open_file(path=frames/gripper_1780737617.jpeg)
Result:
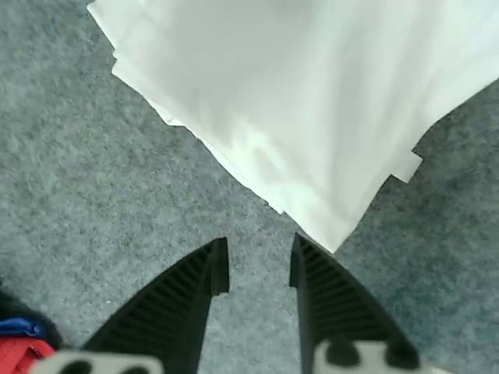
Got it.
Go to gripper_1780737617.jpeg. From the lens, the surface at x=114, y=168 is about 0.196 m away.
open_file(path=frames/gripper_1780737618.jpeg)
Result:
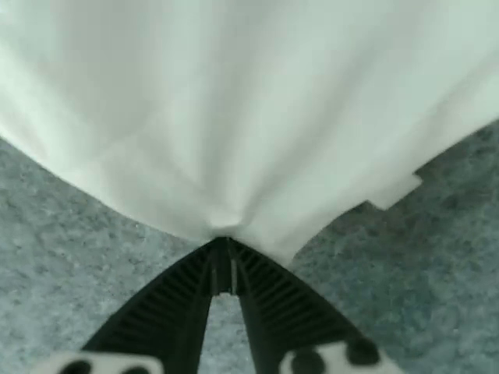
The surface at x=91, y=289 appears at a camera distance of 0.140 m.
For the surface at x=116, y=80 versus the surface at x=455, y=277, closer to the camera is the surface at x=116, y=80.
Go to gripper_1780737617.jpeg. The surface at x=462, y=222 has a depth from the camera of 0.200 m.
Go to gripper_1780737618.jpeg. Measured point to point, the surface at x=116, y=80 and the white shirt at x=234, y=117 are 0.043 m apart.
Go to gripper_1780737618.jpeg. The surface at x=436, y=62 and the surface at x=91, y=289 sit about 0.153 m from each other.
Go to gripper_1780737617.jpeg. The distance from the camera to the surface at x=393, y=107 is 0.174 m.
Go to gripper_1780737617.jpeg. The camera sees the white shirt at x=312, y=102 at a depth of 0.172 m.
